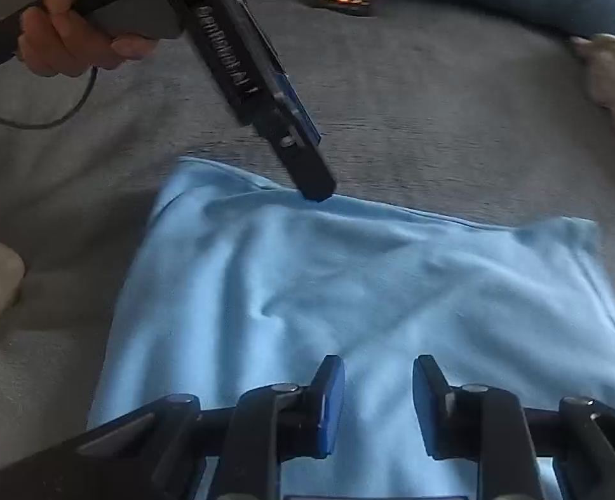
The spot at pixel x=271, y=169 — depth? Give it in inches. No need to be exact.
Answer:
13 inches
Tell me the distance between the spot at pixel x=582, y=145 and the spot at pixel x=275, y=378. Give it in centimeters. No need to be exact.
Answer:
37 centimeters
